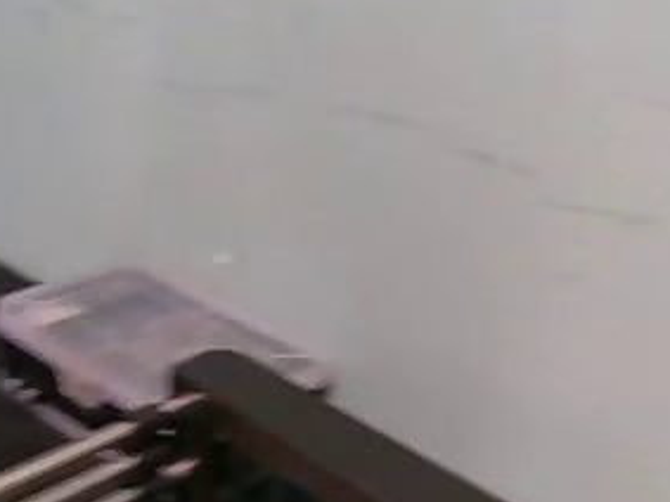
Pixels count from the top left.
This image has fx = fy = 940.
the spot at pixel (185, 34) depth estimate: 494 mm
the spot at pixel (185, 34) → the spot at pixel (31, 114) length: 162 mm
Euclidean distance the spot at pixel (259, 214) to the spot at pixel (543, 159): 175 mm
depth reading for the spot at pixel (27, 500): 349 mm
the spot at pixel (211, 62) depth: 485 mm
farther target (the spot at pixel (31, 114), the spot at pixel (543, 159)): The spot at pixel (31, 114)
